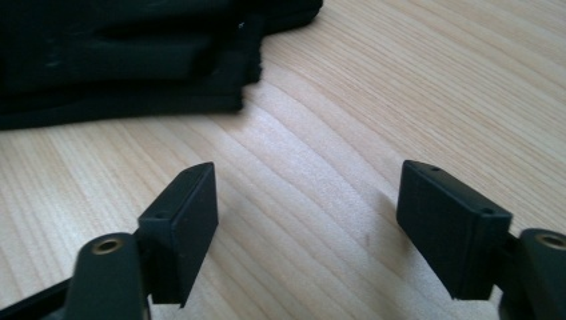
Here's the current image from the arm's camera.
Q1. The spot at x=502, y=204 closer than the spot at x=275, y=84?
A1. Yes

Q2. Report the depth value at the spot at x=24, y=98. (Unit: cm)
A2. 11.6 centimetres

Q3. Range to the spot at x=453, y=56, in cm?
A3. 14.6 centimetres

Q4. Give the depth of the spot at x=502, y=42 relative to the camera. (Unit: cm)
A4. 15.1 centimetres

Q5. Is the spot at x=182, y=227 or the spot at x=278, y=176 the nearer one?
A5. The spot at x=182, y=227

